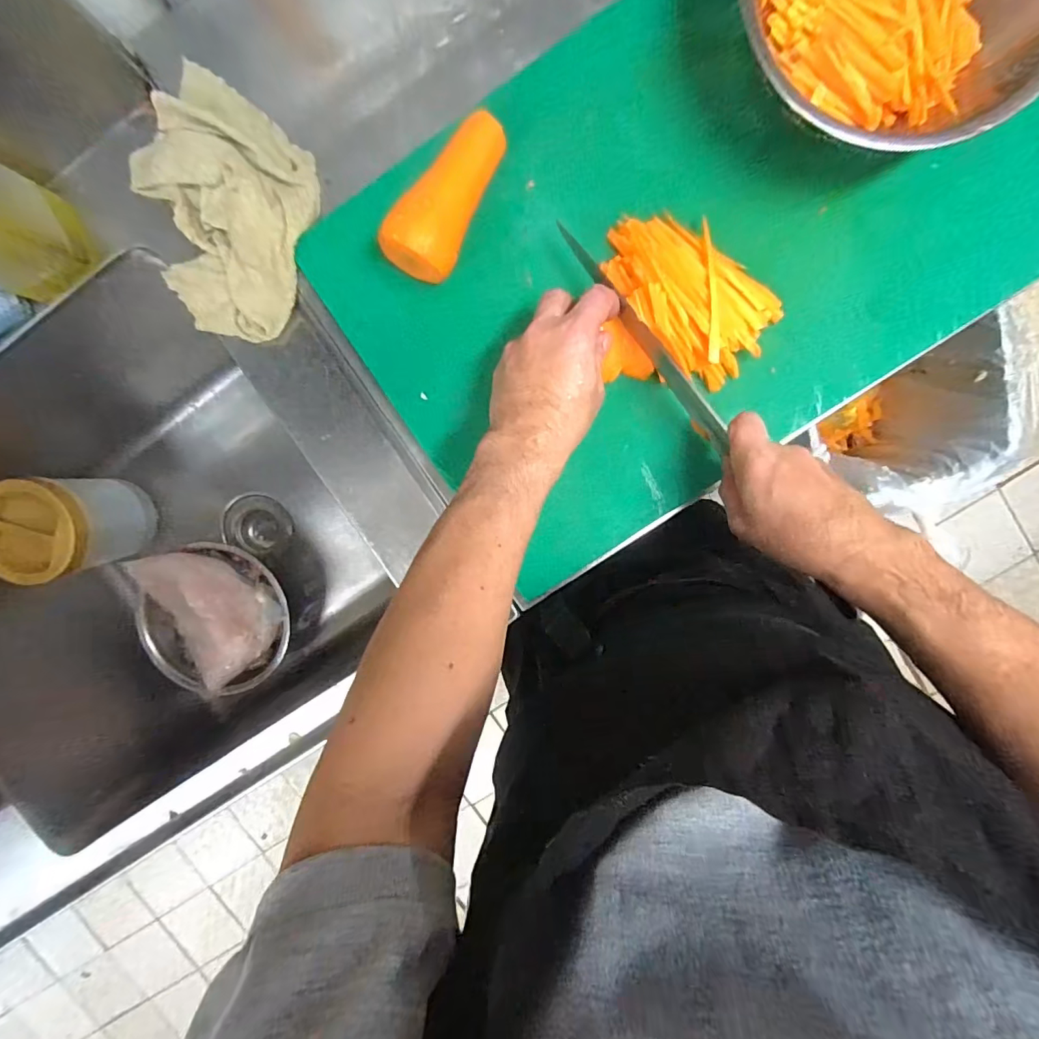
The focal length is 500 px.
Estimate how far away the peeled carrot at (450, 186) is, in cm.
39.6
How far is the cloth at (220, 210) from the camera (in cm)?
44.2
